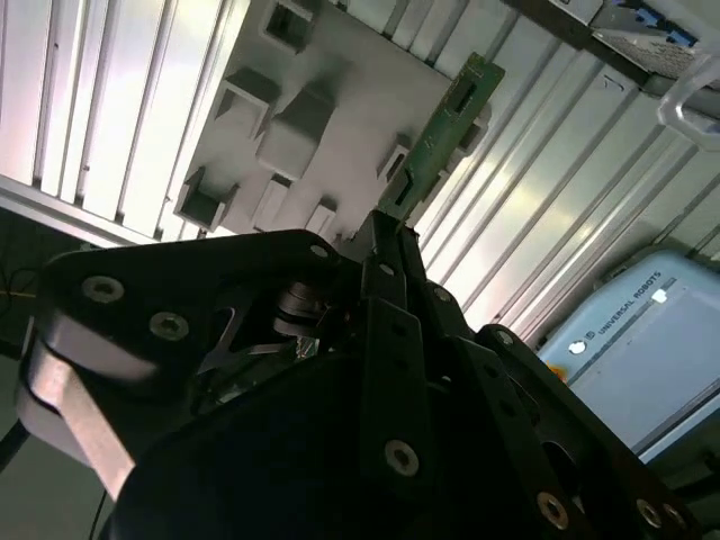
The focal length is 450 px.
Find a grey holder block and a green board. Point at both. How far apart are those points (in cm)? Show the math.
Grey holder block: at (294, 134), depth ≈ 24.3 cm
Green board: at (470, 90), depth ≈ 15.1 cm
Difference across the image ≈ 7.4 cm
Depth difference = 24.3 - 15.1 = 9.2 cm
Distance = √(difference across the image² + depth difference²) = √(7.4² + 9.2²) = 11.8 cm
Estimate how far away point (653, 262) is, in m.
0.398
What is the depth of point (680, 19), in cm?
19.9
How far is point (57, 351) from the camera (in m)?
0.068
